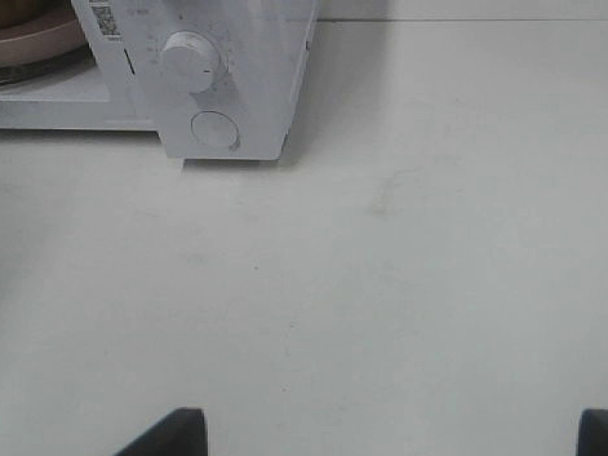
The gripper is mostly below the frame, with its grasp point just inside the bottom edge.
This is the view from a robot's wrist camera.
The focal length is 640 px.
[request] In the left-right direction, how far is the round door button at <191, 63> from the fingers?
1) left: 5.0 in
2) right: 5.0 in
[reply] 1)
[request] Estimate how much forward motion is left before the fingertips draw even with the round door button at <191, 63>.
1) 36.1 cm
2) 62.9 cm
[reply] 1)
